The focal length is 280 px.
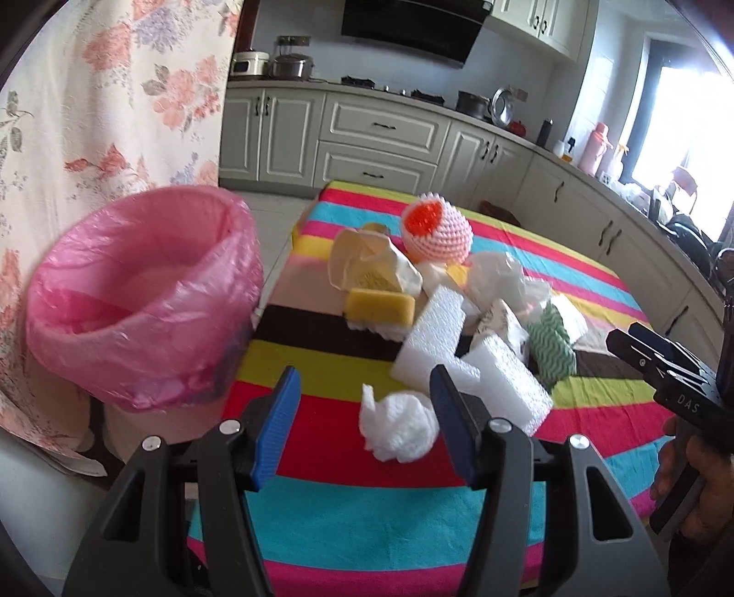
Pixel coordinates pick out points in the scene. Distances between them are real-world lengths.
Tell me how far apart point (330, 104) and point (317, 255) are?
58.43 inches

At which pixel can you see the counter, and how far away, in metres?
(343, 505), 0.151 metres

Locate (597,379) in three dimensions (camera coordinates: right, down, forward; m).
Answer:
(0.305, 0.101, 0.267)

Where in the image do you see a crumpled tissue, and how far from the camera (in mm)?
[397, 424], 152 mm

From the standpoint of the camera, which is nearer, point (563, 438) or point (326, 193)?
point (563, 438)

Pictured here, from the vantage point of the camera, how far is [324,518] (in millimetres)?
142

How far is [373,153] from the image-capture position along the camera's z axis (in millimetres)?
1538

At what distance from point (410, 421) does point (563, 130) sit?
2150 mm

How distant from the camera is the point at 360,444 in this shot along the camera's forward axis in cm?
18.6

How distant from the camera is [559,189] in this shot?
1.165 m

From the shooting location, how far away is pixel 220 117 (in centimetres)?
45.6

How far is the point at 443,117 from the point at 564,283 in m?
1.392

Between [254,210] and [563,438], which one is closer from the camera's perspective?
[563,438]

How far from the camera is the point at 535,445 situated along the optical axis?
2.63 inches

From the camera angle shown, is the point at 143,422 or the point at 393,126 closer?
the point at 143,422

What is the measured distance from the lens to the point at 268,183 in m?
1.701

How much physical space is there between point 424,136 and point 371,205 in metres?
1.312

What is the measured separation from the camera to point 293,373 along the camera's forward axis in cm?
11.3

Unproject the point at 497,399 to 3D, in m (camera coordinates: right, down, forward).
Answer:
(0.095, 0.069, 0.178)
